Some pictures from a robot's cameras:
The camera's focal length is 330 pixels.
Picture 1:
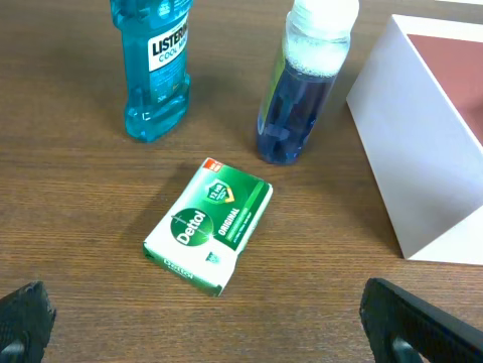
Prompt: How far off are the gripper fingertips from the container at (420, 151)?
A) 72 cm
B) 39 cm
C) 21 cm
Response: C) 21 cm

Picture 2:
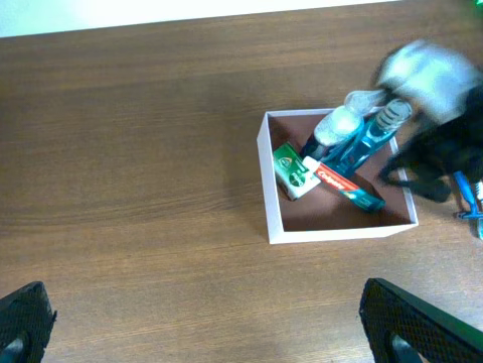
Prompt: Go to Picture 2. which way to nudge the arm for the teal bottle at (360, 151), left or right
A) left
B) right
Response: B) right

